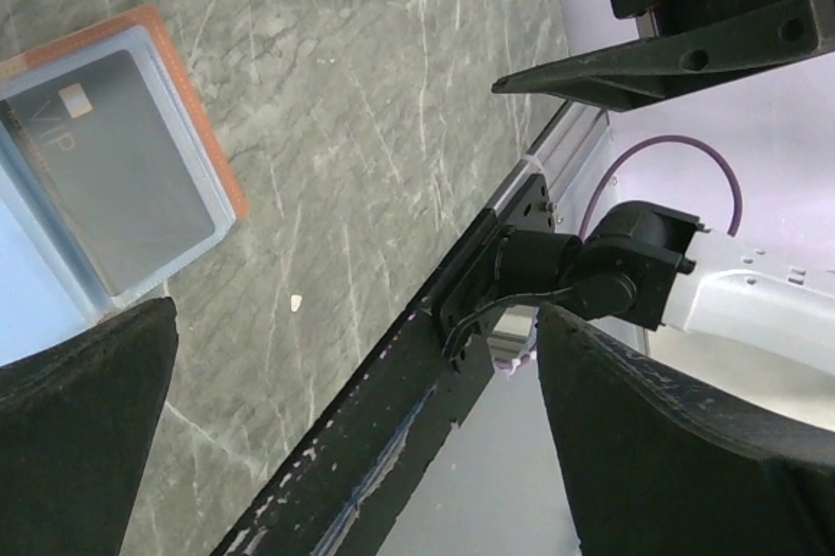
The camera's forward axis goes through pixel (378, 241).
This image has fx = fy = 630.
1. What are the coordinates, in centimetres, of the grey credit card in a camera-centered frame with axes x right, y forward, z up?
(-11.1, 23.5, 4.5)
